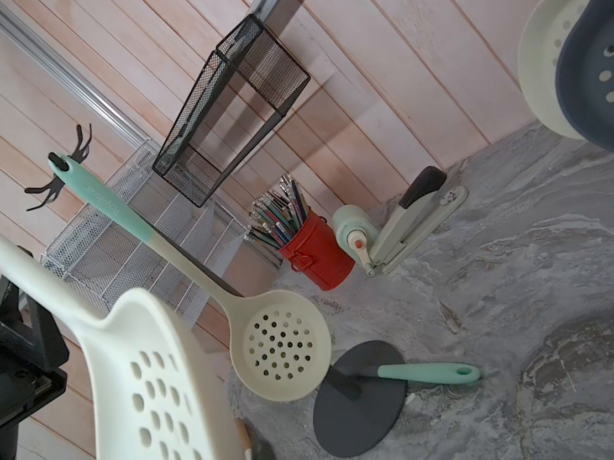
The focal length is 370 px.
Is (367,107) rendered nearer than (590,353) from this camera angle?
No

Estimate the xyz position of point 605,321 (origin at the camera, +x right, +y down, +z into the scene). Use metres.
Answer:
(0.223, 0.067, 0.325)

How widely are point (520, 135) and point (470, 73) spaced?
0.11m

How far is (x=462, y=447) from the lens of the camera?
1.094 ft

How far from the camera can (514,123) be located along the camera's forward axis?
1.995ft

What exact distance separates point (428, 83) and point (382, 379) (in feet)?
1.36

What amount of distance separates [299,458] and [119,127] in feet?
2.65

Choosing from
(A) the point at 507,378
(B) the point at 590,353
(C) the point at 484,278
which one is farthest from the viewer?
(C) the point at 484,278

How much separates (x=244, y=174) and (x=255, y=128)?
5.57 inches

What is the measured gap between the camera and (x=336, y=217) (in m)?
0.62

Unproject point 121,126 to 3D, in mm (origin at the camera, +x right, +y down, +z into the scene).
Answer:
(-471, -244, 882)

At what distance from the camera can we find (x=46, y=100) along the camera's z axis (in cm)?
81.8

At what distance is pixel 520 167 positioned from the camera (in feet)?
1.70

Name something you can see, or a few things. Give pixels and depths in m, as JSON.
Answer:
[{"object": "mint-handled skimmer", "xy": [280, 352], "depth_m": 0.374}]

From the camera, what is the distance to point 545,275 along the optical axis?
1.277 ft

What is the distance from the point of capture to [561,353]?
1.085 feet

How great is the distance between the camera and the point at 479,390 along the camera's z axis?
357 mm

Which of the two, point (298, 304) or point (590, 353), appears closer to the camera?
point (590, 353)
